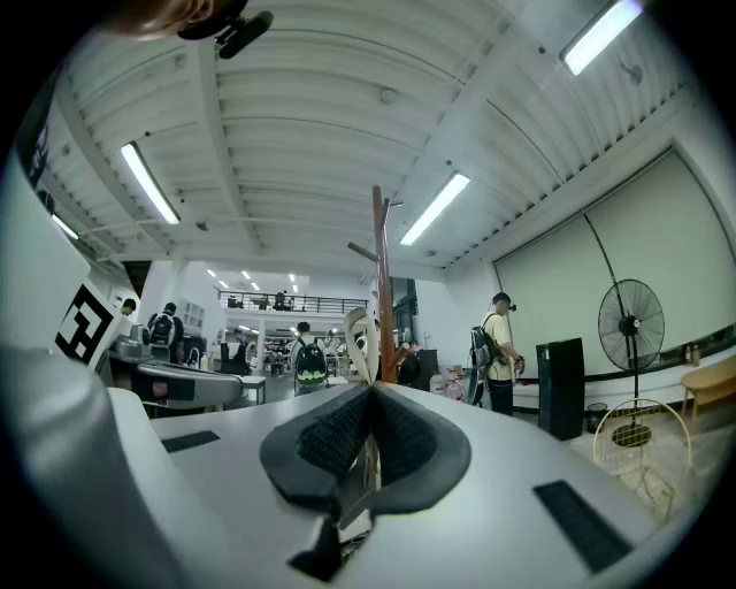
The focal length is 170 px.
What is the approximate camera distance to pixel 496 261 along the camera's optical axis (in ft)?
10.026

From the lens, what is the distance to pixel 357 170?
1.856 m

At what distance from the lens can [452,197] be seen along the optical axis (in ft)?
5.748

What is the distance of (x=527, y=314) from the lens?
93.90 inches

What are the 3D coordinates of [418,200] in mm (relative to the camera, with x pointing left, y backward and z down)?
(-685, -2291, -1358)

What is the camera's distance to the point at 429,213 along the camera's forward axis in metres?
2.020

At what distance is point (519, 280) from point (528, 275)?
0.191 m

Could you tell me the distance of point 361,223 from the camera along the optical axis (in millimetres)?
2761

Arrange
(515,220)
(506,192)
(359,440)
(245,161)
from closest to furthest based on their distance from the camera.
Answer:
(359,440)
(245,161)
(506,192)
(515,220)

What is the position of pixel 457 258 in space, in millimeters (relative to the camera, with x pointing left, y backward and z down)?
(-2076, -3882, -875)

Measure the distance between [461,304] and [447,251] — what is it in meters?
1.221

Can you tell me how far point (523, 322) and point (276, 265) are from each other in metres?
4.872

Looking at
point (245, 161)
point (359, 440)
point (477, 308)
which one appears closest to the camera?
point (359, 440)

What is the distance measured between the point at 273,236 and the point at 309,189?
4.304 ft

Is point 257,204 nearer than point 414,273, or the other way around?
point 257,204

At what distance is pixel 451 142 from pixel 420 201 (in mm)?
940

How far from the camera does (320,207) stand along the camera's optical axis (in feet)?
7.826

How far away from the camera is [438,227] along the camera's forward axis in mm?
2851

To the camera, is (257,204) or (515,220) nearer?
(257,204)

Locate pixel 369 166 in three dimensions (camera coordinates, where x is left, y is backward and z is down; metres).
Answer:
(0.009, -1.802, -1.532)

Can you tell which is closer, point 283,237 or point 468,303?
point 283,237

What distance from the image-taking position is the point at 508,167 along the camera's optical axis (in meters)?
1.610

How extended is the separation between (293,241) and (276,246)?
436mm
